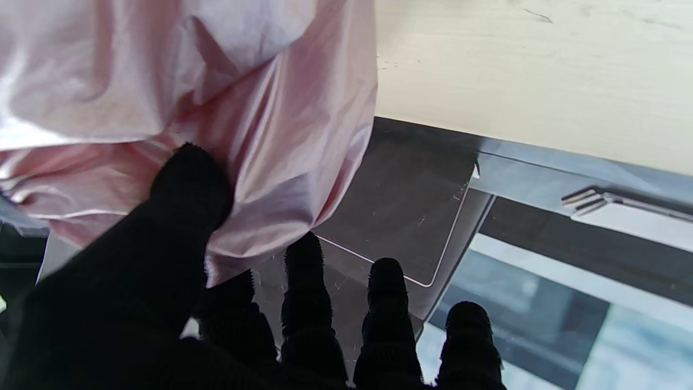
the spot at (626,29)-the spot at (364,231) closer to camera	the spot at (626,29)
the spot at (381,225) distance from viewpoint	48.0 cm
the spot at (435,67) camera range	30.2 cm
depth of the spot at (554,273)	38.2 cm
the spot at (416,181)/the spot at (523,203) closer to camera	the spot at (523,203)
